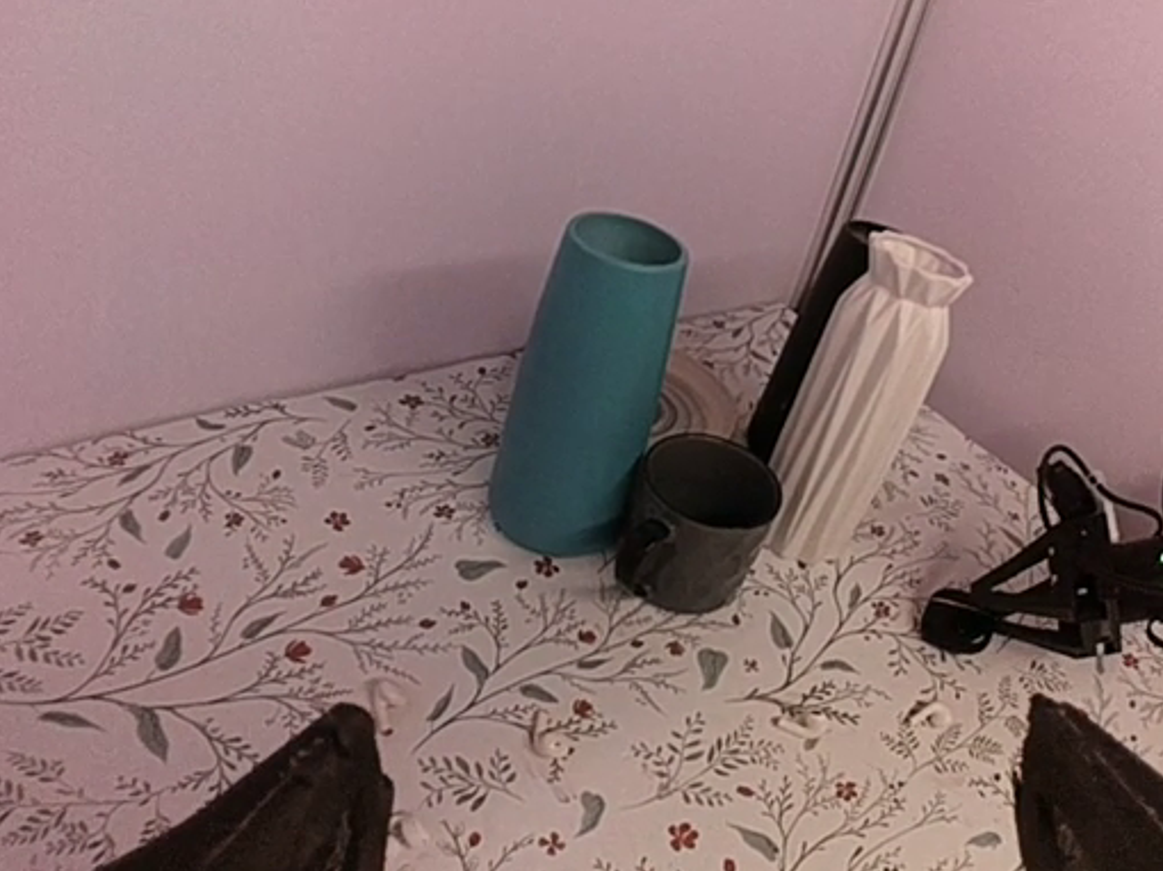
Along the viewing direction, how far away is the blue cup? Roughly is fine.
Answer: Close to 0.42 m.
What width must the gripper clear to close on the blue cup? Roughly is fine.
Answer: 0.08 m
Okay, and how long is the blue cup? Roughly is fine.
Answer: Around 0.22 m, longest side.
